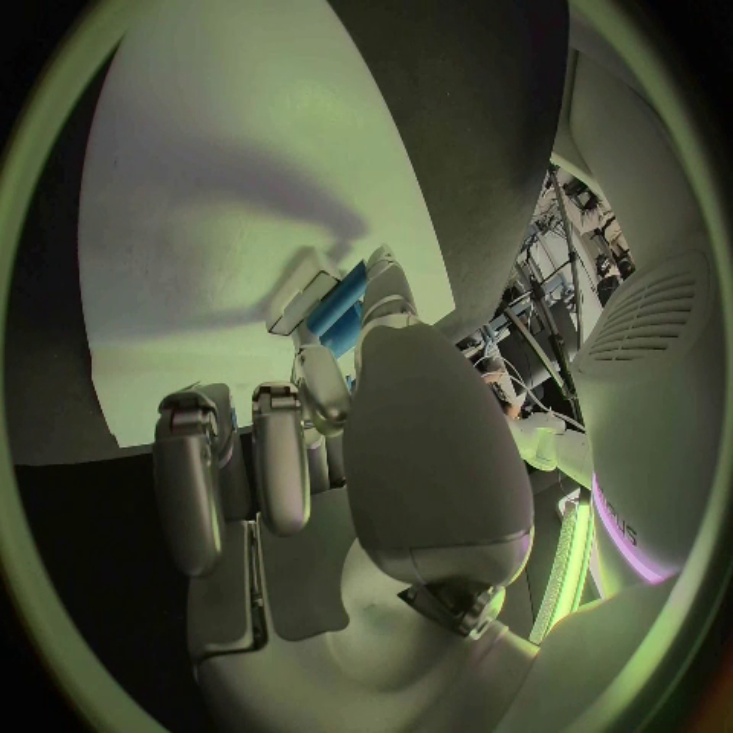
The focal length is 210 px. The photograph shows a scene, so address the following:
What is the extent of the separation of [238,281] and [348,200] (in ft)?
0.232

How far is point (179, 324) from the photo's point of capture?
0.097m

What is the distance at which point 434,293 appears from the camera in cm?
24.2

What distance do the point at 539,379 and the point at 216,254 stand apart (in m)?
1.679

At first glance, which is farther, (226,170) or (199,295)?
(199,295)

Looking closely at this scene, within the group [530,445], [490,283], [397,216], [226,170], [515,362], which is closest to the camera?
[226,170]

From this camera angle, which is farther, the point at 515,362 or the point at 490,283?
the point at 515,362

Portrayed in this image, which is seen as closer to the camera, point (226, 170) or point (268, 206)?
point (226, 170)

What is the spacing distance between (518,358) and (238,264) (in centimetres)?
160.6

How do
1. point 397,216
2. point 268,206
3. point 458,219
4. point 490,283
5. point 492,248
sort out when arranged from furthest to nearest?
point 490,283 → point 492,248 → point 458,219 → point 397,216 → point 268,206

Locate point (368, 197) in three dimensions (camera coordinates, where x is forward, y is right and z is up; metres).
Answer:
(0.098, 0.004, 0.073)

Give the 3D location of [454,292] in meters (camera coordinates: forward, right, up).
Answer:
(0.272, 0.136, 0.084)

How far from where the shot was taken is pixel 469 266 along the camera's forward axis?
224 mm

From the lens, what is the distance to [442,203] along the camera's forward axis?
4.83 inches

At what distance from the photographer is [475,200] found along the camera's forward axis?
0.428ft

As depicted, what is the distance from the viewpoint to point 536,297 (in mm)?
545

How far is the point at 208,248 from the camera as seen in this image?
0.075 m

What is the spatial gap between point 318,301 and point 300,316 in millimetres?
17

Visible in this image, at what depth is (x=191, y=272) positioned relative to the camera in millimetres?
78

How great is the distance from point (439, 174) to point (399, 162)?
34 mm

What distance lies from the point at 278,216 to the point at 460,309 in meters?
0.354

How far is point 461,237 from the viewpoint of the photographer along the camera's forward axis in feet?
0.547

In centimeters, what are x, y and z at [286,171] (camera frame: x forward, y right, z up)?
(6.8, -3.1, 6.5)
